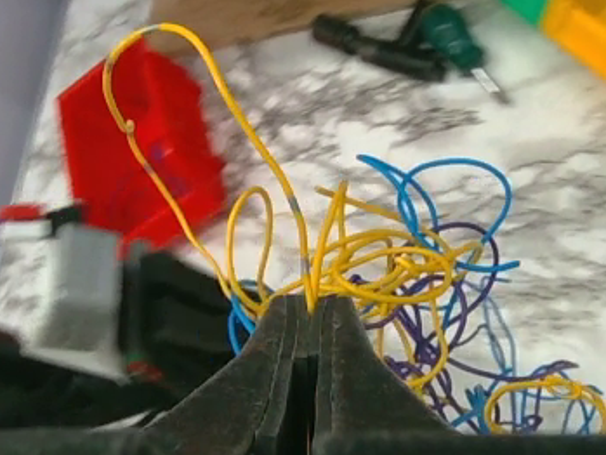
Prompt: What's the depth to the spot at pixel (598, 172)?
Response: 44.3 centimeters

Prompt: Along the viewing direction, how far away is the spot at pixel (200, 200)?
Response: 58.4 centimeters

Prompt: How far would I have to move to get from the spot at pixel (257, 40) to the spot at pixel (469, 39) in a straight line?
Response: 22.7 centimeters

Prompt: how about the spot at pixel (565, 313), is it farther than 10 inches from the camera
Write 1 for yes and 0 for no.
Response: 1

